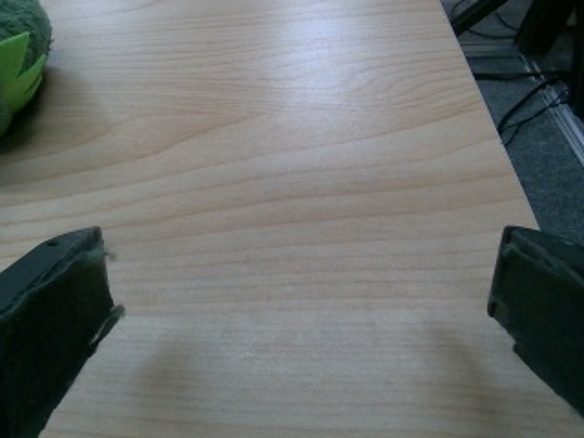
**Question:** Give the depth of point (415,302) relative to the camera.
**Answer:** 11.5 cm.

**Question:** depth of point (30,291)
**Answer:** 5.9 cm.

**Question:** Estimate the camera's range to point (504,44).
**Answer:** 131.3 cm.

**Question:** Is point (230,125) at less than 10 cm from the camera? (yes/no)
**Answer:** No.

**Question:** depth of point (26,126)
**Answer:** 15.8 cm.

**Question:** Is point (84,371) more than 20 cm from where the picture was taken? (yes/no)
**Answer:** No.

